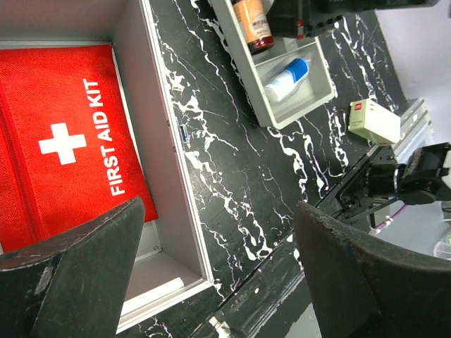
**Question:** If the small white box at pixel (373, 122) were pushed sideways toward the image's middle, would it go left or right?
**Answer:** left

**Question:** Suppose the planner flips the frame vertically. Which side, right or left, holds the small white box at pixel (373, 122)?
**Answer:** right

